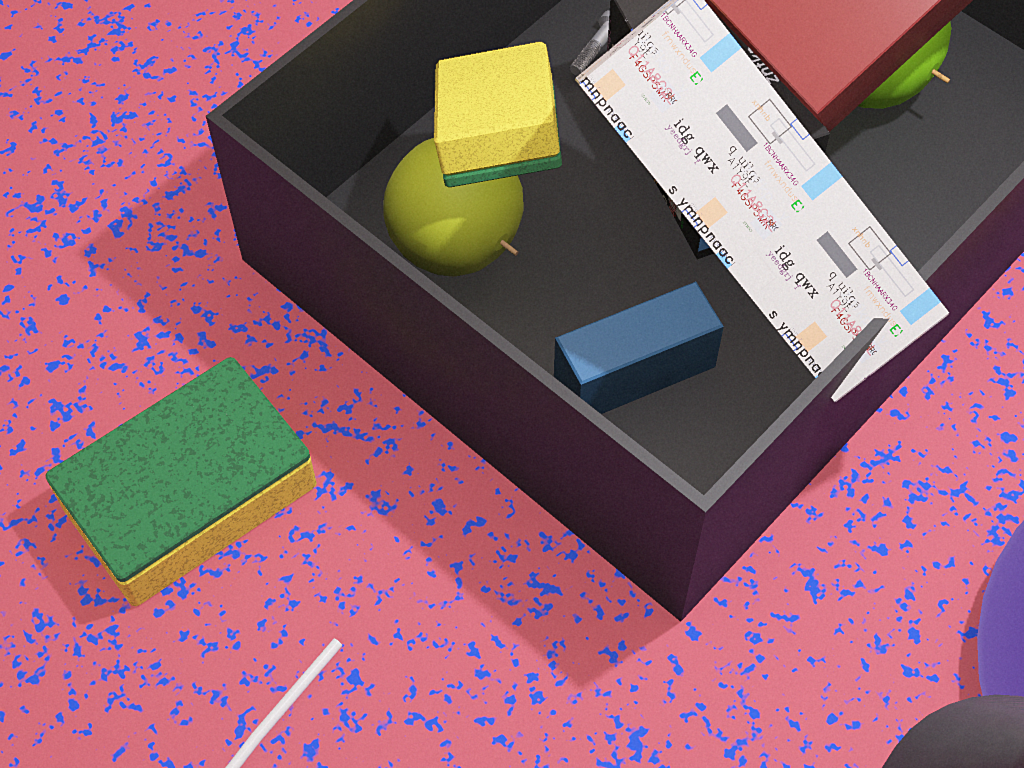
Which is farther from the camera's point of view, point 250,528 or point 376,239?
point 250,528

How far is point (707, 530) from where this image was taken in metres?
0.703

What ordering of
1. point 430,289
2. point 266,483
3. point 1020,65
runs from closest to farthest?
point 430,289 < point 266,483 < point 1020,65

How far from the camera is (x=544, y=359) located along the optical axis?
0.850m

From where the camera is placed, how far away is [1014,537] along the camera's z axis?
77.8cm

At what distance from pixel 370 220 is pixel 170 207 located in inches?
4.28

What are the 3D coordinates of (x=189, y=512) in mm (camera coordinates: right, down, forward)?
(-148, 59, 772)

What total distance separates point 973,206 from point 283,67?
37.3cm

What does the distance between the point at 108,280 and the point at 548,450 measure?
271 millimetres

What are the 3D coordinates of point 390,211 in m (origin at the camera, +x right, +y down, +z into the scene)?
(-0.060, -0.086, 0.835)

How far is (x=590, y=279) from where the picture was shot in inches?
34.39

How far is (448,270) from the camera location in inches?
33.14

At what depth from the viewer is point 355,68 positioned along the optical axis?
844 mm

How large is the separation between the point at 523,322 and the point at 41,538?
261 mm

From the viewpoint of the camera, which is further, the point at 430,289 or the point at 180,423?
the point at 180,423

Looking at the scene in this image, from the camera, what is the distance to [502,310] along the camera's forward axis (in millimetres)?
864

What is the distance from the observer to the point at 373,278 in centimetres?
76.7
